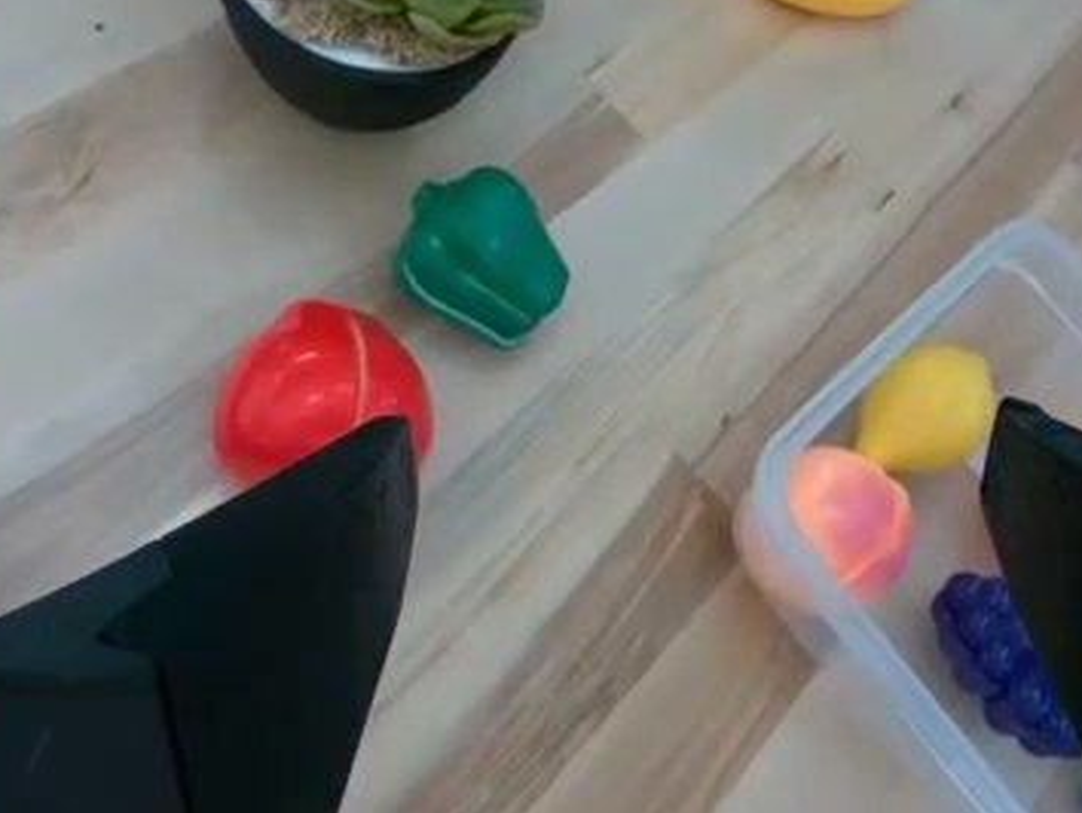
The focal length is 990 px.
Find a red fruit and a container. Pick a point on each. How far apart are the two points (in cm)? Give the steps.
Red fruit: at (325, 377), depth ≈ 26.4 cm
Container: at (1010, 322), depth ≈ 42.1 cm
Difference across the image ≈ 24.8 cm
Depth difference = 42.1 - 26.4 = 15.7 cm
Distance = √(difference across the image² + depth difference²) = √(24.8² + 15.7²) = 29.4 cm
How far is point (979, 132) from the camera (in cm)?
46.2
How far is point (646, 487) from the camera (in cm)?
33.6
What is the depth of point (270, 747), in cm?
7.2
